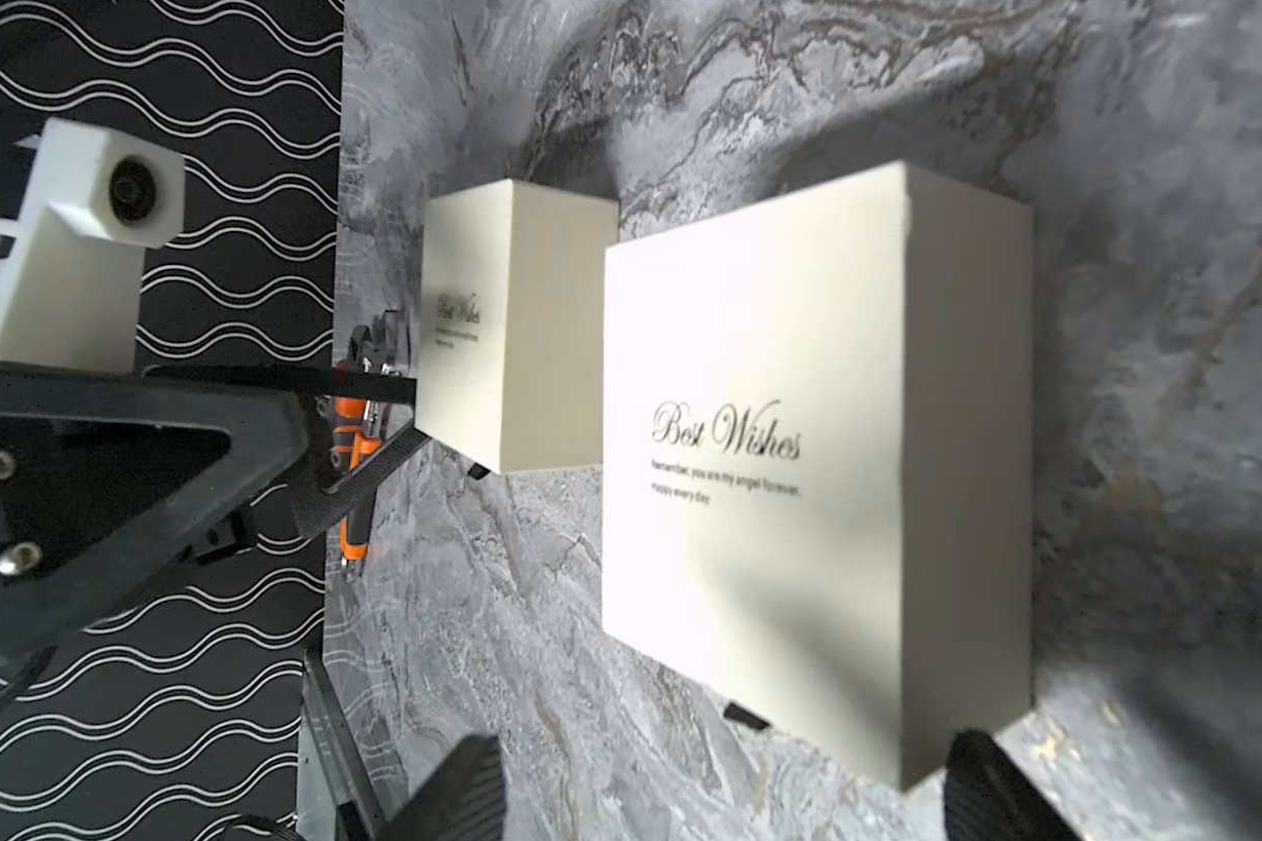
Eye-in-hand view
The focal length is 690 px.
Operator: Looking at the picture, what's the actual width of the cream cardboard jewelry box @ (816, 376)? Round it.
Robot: I'd put it at 8 centimetres.
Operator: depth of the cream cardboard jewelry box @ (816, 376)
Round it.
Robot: It's 10 centimetres away.
